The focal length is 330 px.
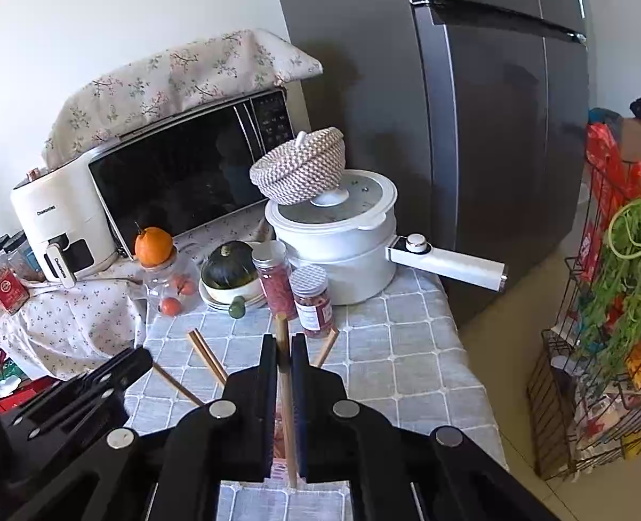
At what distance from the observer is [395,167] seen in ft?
2.438

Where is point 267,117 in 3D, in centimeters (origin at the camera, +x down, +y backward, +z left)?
(-31.9, -67.3, 11.0)

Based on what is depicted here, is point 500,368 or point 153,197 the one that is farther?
point 500,368

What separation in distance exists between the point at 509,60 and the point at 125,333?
1128mm

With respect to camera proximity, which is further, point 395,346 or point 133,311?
point 133,311

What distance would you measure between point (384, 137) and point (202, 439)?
0.765 meters

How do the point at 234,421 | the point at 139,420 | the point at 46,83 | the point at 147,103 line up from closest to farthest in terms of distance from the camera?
the point at 234,421
the point at 139,420
the point at 147,103
the point at 46,83

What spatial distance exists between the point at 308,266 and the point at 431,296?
0.801 ft

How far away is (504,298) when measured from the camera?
3.131 feet

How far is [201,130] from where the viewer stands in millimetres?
623

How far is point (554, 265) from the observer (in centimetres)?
102.3

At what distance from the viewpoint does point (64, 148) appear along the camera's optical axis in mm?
452

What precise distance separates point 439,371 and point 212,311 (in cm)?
46.4

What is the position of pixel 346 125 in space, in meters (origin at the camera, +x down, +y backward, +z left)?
(-0.370, -0.850, -0.077)

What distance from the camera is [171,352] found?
0.583 m

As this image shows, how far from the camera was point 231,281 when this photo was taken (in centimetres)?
61.9

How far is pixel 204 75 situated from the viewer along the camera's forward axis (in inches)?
21.82

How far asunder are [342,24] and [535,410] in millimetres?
1005

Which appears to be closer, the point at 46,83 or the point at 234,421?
the point at 234,421

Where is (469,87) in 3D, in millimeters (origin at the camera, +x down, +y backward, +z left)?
(-310, -493, -279)

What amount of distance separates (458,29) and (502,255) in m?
0.596

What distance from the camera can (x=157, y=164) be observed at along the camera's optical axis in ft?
2.002

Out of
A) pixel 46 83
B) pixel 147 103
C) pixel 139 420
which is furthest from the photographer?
pixel 46 83
